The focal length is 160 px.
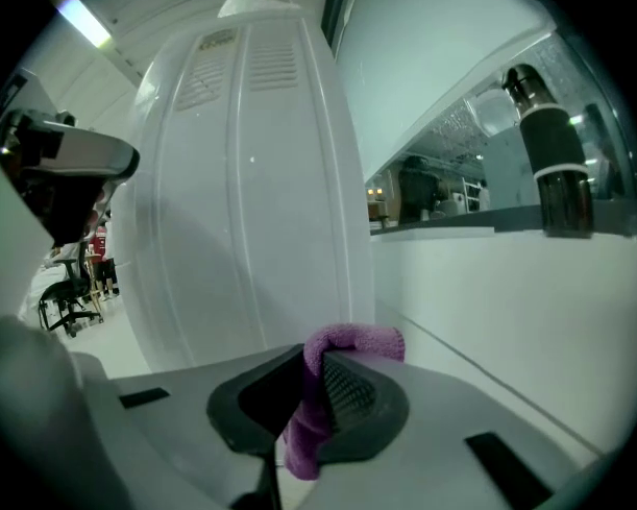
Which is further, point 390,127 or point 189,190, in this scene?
point 390,127

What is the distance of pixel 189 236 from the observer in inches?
4.34

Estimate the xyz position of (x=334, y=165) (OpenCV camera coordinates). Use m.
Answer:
(0.013, -0.076, 0.125)

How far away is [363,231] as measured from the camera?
133mm

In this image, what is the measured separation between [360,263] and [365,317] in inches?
2.04

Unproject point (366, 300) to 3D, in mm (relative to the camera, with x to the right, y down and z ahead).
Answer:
(44, 41, 137)

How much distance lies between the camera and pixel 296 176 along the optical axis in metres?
0.121

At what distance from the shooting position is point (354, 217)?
0.131 metres

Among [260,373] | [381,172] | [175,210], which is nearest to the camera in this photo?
[260,373]

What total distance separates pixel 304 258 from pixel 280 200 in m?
0.050

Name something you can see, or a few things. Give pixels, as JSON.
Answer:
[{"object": "purple cloth", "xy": [313, 420]}]

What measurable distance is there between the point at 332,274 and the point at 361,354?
2.56 inches

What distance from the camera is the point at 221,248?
115 millimetres

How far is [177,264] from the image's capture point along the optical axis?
0.109 metres

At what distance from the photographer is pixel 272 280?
12.3 centimetres

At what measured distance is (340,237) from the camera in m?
0.130

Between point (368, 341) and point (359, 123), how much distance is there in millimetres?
1264

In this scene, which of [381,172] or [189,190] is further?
[381,172]
